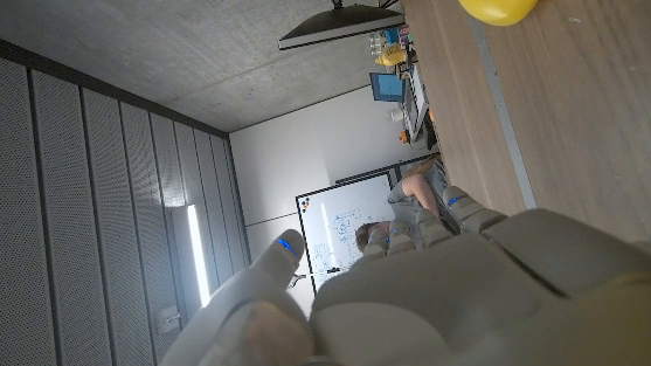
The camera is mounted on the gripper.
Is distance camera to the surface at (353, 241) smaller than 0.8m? no
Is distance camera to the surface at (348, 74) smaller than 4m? yes
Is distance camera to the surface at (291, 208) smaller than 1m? no
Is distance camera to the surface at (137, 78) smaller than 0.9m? no
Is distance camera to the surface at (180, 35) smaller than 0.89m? no
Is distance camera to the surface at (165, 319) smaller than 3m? yes
